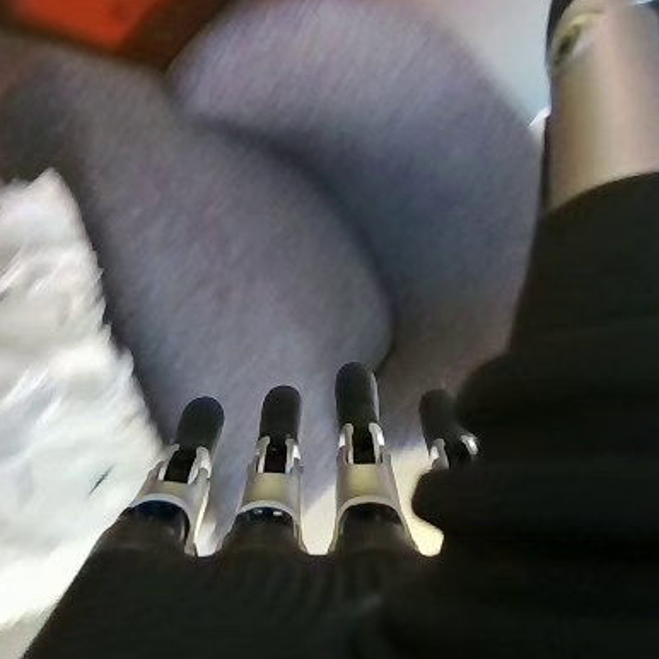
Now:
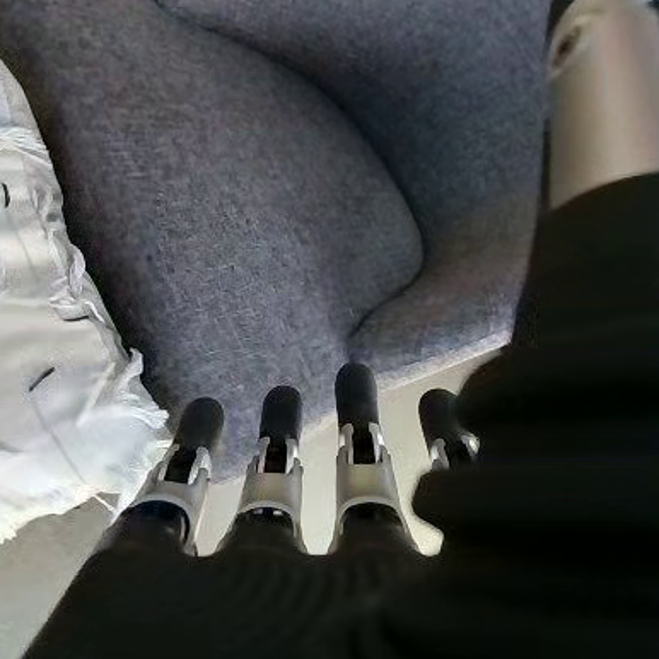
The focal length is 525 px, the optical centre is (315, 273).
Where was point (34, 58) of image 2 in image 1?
[83, 174]
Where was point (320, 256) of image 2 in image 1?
[315, 350]
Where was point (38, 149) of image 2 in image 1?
[91, 264]
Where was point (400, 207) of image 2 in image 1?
[373, 288]
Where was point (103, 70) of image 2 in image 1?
[142, 186]
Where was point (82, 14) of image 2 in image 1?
[122, 129]
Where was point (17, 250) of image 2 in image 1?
[74, 363]
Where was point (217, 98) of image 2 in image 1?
[231, 201]
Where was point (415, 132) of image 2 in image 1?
[389, 220]
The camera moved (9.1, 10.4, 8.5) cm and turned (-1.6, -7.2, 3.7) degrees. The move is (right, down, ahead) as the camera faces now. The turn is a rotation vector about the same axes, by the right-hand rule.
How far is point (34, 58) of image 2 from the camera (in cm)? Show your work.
Match in image 1: (83, 174)
Lens distortion: small
Without the rotation = (83, 174) rotated by (1.6, 7.2, -3.7) degrees = (151, 176)
Shift in y = 176 - 58 = 118 px
Pixels from centre = 176 - 273 = -97 px
Depth = (focal length * move down - pixels from centre * move ahead) / shift = (525 * 10.4 - (-97) * 8.5) / 118 = (5460 - (-824.5)) / 118 = 6284.5 / 118 = 53.3 cm
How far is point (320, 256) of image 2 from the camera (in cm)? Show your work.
Match in image 1: (315, 350)
Lens distortion: small
Without the rotation = (315, 350) rotated by (1.6, 7.2, -3.7) degrees = (386, 333)
Shift in y = 333 - 256 = 77 px
Pixels from centre = 333 - 273 = 60 px
Depth = (focal length * move down - pixels from centre * move ahead) / shift = (525 * 10.4 - 60 * 8.5) / 77 = (5460 - 510) / 77 = 4950 / 77 = 64.3 cm
